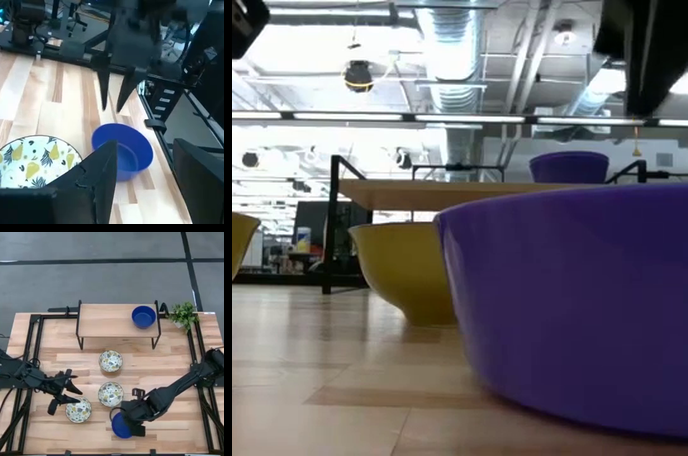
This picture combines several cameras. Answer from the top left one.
Operator: How big is the gap between the gripper tips and the bowl seen at (127, 146)? (in millimetres)
Robot: 328 millimeters
